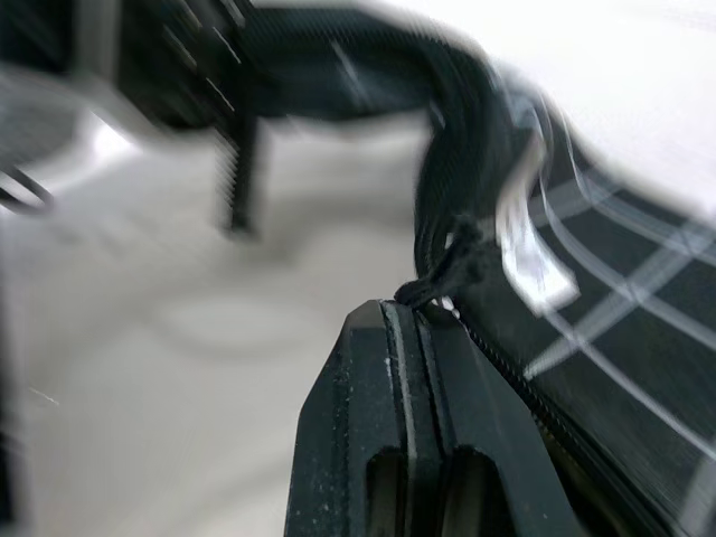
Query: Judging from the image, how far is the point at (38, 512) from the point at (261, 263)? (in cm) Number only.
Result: 12.0
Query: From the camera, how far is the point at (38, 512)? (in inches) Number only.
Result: 6.0
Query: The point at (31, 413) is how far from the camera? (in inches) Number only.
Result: 7.2
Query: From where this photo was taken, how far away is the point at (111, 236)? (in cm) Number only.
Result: 24.6
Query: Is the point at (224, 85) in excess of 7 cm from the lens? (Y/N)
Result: Y
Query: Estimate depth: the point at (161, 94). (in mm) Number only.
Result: 129
